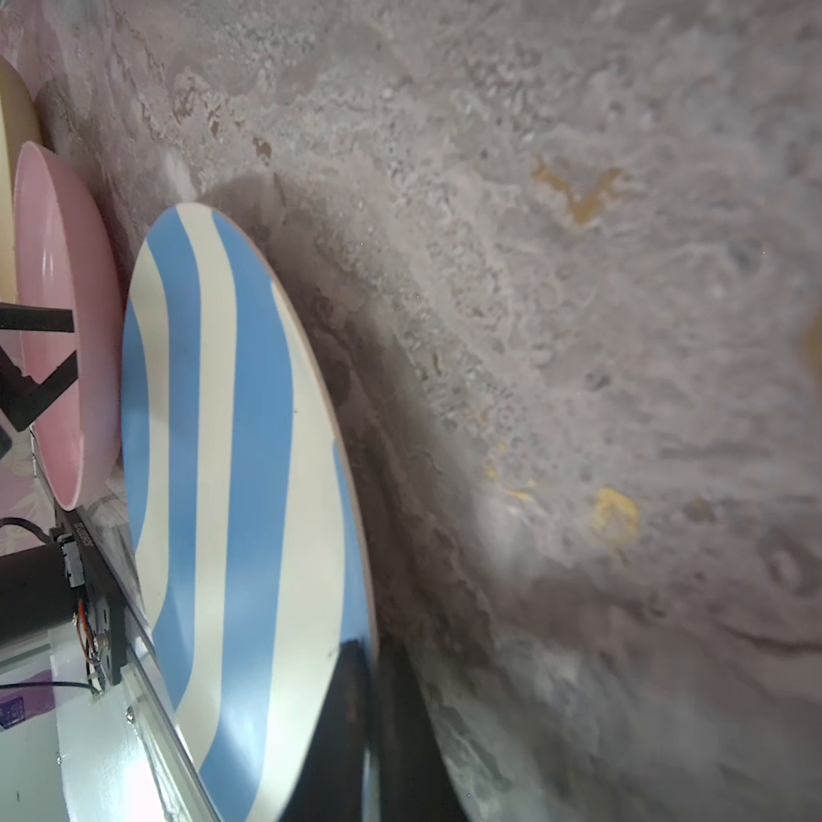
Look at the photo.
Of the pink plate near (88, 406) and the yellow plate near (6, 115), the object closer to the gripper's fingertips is the pink plate.
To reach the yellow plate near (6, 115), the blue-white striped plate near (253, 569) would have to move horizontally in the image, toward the left.
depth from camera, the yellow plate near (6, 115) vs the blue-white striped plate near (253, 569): farther
